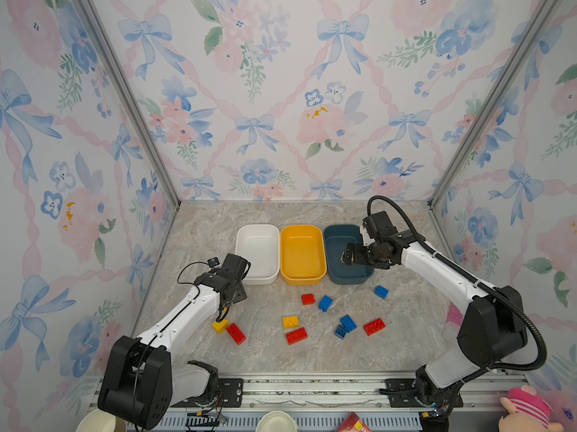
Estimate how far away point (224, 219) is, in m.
1.168
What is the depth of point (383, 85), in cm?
87.9
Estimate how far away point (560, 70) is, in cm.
68.3
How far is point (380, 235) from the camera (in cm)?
68.8
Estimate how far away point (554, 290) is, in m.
0.695
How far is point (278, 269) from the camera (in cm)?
94.3
